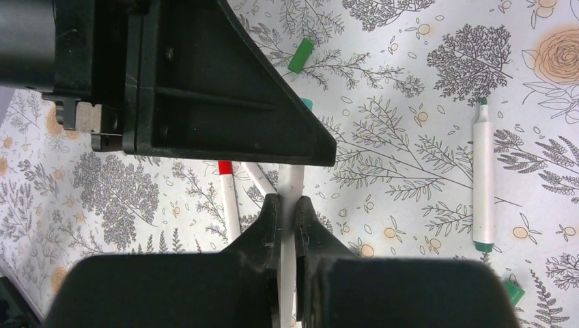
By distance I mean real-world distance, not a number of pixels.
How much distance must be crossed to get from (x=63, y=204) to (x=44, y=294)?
4.92 inches

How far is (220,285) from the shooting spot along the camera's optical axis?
33 mm

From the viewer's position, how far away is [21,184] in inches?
16.95

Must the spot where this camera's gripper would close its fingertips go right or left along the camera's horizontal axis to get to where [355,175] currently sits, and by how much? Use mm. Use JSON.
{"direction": "right", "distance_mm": 54}

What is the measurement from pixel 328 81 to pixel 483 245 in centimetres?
17.8

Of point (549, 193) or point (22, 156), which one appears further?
point (22, 156)

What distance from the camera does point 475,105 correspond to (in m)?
0.22

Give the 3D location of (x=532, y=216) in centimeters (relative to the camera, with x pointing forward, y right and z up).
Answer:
(20.5, 16.9, -3.4)

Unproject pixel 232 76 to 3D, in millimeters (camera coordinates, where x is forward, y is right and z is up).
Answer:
(122, -25, 38)

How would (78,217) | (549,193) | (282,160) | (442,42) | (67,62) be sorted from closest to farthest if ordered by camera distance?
(67,62)
(282,160)
(549,193)
(442,42)
(78,217)

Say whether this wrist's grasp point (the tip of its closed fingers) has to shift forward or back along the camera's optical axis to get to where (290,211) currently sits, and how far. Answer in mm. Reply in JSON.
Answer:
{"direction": "back", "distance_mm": 25}

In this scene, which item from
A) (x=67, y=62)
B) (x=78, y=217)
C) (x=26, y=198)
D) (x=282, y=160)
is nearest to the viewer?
(x=67, y=62)

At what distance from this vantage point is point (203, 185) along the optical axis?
309 millimetres

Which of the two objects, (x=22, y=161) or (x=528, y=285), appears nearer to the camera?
(x=528, y=285)

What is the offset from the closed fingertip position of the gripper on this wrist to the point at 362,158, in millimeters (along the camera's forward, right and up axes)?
(101, 60, 26)

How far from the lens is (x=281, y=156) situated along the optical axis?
0.425 ft

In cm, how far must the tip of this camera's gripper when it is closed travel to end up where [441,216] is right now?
14.0

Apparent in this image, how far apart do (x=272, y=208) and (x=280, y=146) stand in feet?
0.09

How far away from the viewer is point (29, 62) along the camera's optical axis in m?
0.10

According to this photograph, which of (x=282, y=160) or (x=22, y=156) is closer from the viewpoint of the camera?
(x=282, y=160)

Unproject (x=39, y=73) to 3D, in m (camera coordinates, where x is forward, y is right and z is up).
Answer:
(0.103, -0.090, 0.033)

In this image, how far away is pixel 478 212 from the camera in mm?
210

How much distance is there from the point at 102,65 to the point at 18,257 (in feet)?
1.62

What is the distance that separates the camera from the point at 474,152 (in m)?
0.22

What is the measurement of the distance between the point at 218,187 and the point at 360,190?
144 mm

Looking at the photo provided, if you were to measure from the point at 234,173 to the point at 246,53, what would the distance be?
18.5cm

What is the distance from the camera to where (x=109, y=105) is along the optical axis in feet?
0.32
